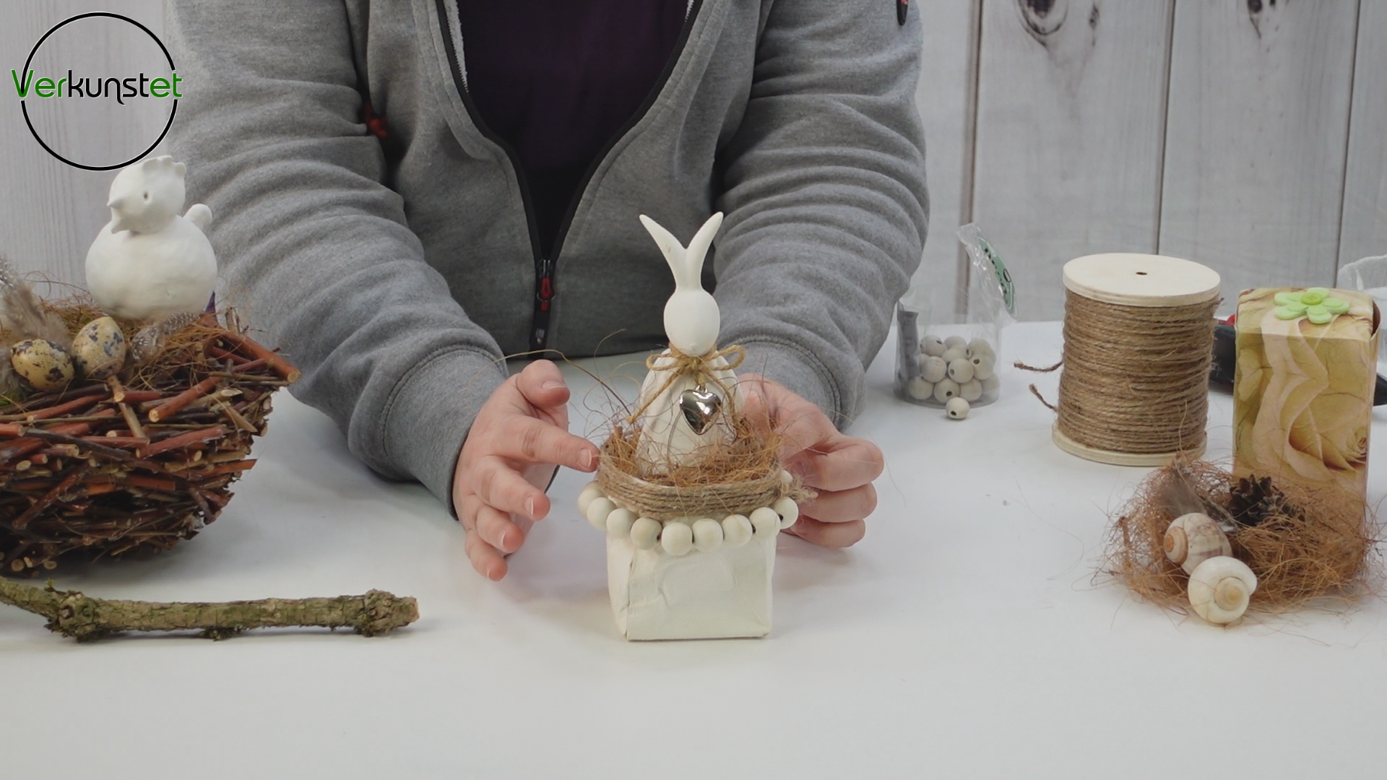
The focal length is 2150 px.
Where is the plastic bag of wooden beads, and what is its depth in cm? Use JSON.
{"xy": [956, 335], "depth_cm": 159.7}
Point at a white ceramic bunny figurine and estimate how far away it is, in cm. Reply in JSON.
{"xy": [690, 335], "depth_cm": 115.7}
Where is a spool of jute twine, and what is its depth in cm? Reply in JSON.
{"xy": [1135, 357], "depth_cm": 143.5}
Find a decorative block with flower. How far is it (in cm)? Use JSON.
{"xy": [1305, 385], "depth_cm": 132.9}
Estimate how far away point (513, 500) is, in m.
1.23
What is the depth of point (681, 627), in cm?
119.3
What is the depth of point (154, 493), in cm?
122.2
